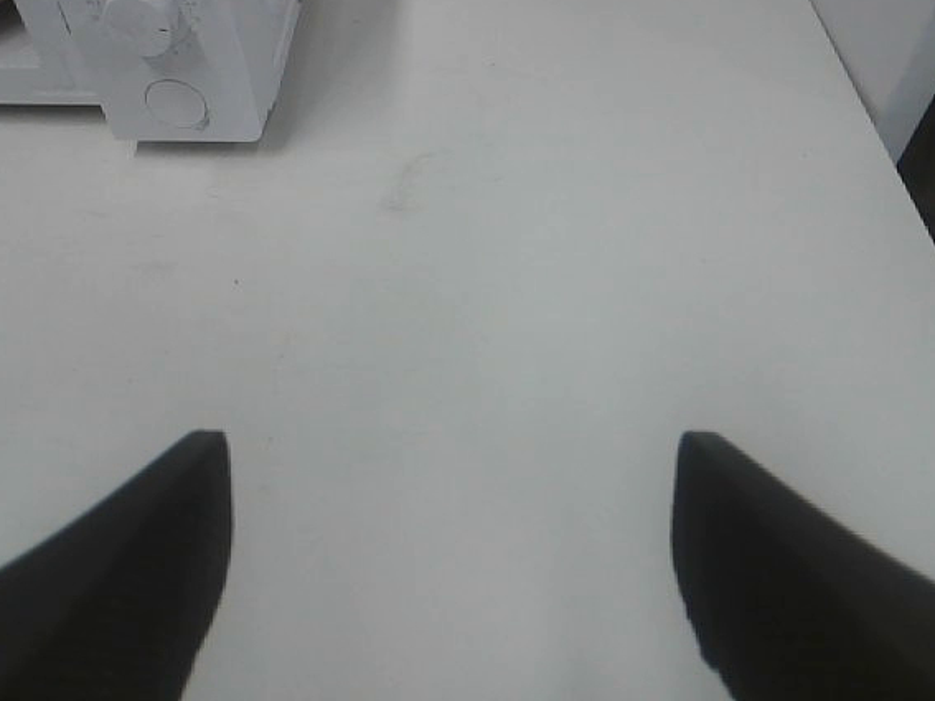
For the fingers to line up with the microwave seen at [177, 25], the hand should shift 0.144 metres to the left.
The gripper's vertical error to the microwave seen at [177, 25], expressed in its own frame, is 0.037 metres up.
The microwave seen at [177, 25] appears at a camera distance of 0.450 metres.
